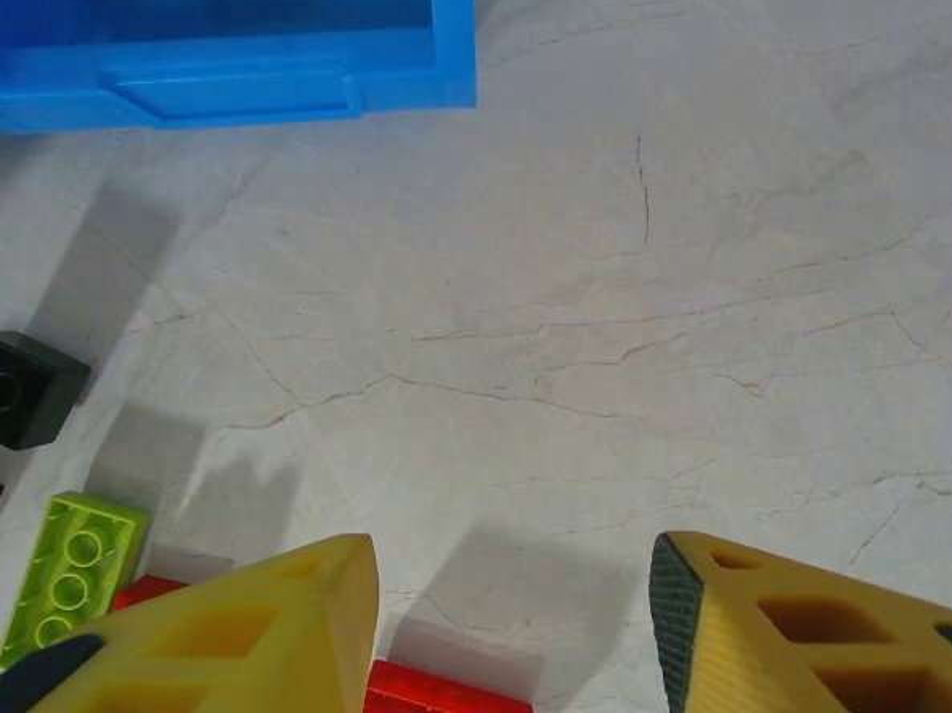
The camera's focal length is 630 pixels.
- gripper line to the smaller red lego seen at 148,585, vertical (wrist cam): 11.4 cm down
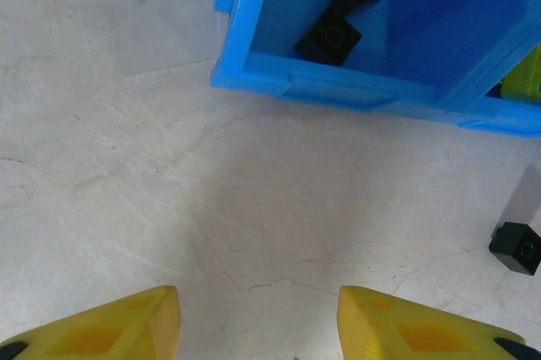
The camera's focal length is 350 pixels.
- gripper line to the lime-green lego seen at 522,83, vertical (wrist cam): 1.6 cm up
